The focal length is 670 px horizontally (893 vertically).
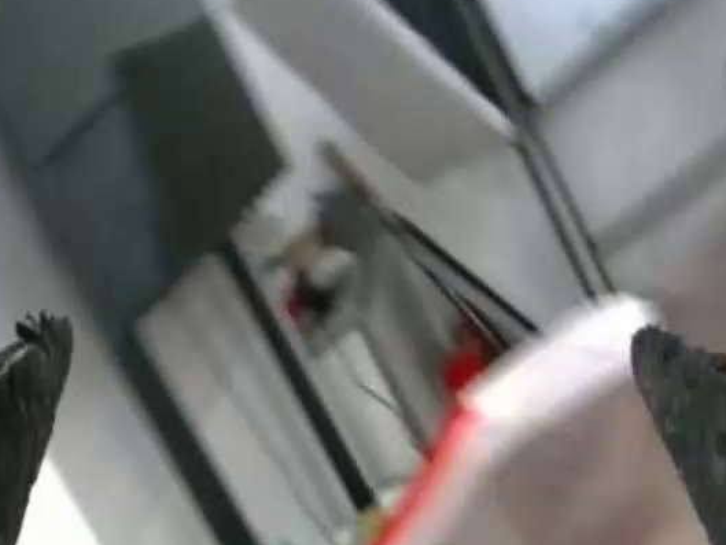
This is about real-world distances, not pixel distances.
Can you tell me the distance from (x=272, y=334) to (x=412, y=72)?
0.563 meters

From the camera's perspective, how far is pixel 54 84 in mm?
901

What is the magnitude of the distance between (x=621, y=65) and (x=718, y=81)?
351 millimetres

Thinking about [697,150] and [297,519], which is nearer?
[297,519]

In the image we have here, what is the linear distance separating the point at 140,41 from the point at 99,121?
213 mm

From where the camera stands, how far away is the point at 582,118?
273.4 centimetres

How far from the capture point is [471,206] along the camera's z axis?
279.9 centimetres

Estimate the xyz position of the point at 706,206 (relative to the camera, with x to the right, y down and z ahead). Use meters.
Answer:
(1.304, -0.182, 2.719)

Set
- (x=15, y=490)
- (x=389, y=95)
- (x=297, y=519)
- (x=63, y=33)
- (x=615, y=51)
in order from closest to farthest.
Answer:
(x=15, y=490) < (x=63, y=33) < (x=297, y=519) < (x=389, y=95) < (x=615, y=51)

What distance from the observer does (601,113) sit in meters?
2.726

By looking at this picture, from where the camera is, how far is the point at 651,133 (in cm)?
272.5

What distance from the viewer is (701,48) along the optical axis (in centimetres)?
265.0

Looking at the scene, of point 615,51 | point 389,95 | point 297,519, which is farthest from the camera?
point 615,51

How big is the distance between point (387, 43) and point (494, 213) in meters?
1.377

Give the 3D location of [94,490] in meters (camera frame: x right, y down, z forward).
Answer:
(-0.360, 0.218, 0.845)

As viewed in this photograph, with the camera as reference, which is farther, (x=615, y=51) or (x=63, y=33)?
(x=615, y=51)

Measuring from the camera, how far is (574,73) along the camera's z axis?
2546 millimetres

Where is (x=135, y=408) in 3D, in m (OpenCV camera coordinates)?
(-0.343, 0.153, 0.964)

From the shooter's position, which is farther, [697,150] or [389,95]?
[697,150]

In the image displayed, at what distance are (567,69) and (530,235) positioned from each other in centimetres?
50.8

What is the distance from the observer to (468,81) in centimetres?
157.1

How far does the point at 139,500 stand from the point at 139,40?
590 mm

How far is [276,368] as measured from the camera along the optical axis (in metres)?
1.399
